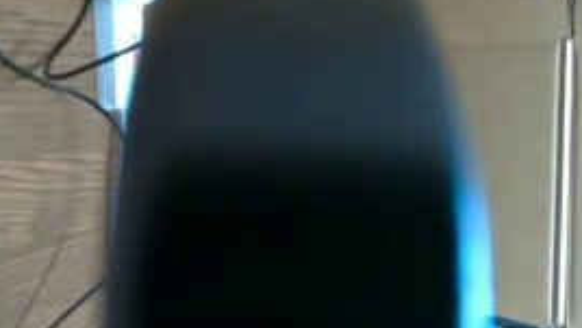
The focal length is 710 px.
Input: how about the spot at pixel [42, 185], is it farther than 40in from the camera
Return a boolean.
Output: False
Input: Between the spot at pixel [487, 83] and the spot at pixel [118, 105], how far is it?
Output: 546mm.
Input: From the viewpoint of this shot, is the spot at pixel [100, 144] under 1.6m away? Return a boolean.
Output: True
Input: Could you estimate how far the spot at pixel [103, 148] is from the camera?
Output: 681mm.
